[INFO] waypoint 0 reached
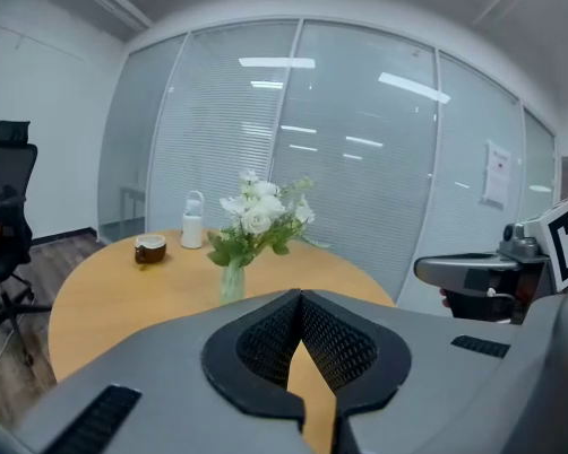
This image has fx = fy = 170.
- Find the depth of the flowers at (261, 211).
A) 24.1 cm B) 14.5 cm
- A) 24.1 cm
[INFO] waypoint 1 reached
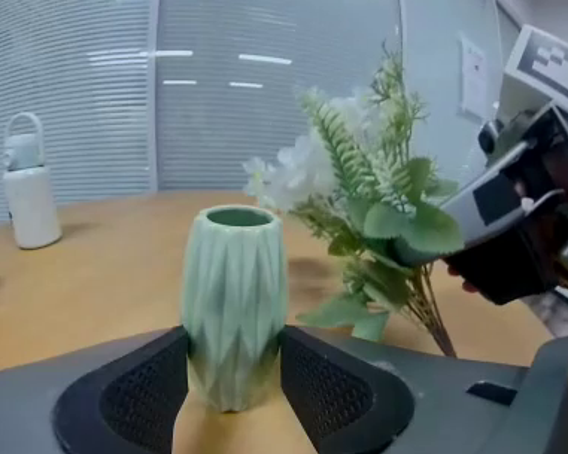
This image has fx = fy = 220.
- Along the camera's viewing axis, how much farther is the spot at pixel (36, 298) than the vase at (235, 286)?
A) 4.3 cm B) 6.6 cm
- B) 6.6 cm
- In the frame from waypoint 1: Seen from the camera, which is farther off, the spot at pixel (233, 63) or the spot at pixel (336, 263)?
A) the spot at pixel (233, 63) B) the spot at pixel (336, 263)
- A) the spot at pixel (233, 63)
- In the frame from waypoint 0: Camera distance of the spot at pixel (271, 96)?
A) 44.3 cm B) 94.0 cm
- B) 94.0 cm
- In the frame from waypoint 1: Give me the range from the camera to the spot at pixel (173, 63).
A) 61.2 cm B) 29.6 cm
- A) 61.2 cm
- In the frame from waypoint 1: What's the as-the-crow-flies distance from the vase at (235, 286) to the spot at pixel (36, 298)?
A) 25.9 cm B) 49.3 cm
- A) 25.9 cm
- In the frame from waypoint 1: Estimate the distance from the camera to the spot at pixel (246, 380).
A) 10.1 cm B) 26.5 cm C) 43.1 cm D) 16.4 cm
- A) 10.1 cm
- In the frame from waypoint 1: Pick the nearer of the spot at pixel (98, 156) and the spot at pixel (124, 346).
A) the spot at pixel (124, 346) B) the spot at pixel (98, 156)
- A) the spot at pixel (124, 346)
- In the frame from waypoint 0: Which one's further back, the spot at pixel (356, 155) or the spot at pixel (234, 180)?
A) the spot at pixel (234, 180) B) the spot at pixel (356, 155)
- A) the spot at pixel (234, 180)
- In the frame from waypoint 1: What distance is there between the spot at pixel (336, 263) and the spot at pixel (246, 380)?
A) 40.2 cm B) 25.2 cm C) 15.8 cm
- B) 25.2 cm
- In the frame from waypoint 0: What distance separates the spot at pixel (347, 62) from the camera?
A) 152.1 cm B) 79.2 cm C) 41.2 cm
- B) 79.2 cm
